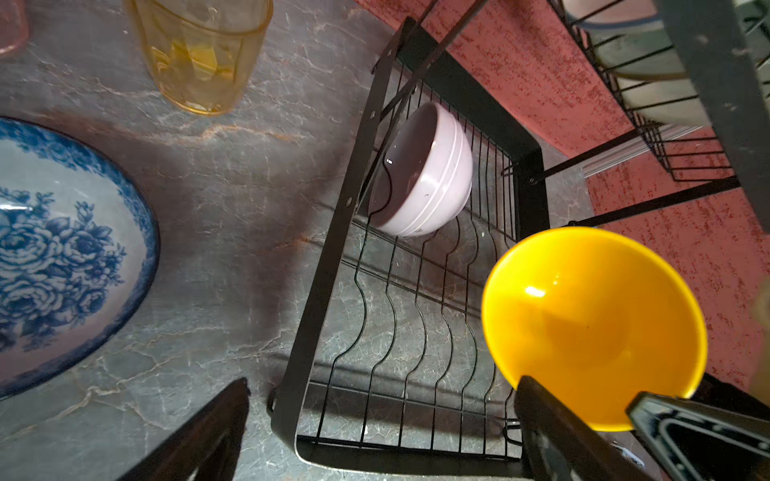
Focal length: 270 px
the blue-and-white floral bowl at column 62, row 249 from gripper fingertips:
199 mm
